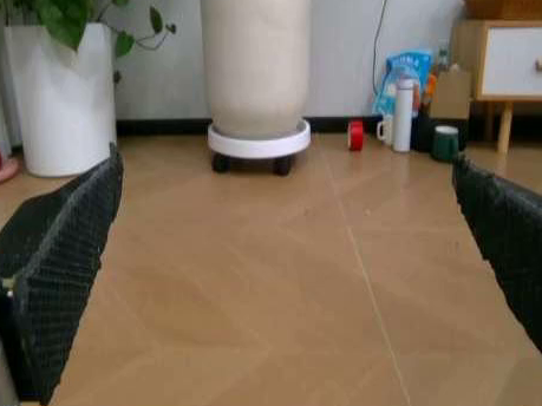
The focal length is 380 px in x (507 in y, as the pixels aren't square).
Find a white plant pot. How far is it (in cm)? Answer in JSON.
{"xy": [255, 17], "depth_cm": 123.5}
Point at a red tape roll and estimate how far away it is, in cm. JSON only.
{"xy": [356, 126], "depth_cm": 158.9}
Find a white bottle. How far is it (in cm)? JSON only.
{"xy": [405, 87], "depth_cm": 150.8}
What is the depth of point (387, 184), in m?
1.282
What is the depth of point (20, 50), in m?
1.327
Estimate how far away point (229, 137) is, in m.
1.372
